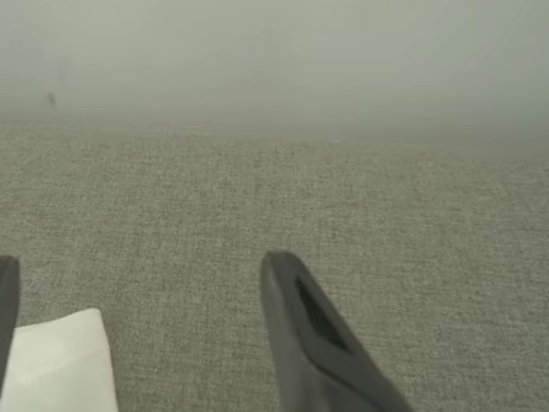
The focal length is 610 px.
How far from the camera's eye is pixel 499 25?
1.258 feet

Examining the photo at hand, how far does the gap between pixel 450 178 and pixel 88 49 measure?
9.15 inches

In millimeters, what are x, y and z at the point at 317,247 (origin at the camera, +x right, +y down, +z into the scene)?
(15, 15, 230)

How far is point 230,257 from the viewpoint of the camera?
8.55 inches

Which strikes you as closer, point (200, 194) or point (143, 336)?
point (143, 336)

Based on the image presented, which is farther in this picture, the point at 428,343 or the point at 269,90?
the point at 269,90

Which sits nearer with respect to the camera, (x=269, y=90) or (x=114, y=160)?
(x=114, y=160)

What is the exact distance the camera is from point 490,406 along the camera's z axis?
19.7cm

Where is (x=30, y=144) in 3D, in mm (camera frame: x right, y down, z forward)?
(-103, -26, 244)

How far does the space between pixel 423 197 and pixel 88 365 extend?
15.5 centimetres

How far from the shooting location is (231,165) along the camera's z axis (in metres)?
0.259

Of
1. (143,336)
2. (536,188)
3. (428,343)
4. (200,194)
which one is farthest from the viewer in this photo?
(536,188)

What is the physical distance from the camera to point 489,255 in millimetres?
247

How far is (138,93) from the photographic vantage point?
40.2cm

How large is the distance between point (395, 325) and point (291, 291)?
0.120 meters

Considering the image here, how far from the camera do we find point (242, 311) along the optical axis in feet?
0.661

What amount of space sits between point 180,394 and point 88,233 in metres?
0.070

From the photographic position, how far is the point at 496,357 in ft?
0.693

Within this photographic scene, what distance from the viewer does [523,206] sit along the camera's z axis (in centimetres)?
27.5

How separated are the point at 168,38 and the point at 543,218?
0.230m

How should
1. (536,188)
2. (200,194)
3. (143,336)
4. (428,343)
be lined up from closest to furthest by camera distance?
(143,336) → (428,343) → (200,194) → (536,188)

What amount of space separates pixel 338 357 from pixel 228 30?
1.036 feet

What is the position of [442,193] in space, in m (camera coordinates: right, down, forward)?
(0.068, -0.005, 0.270)
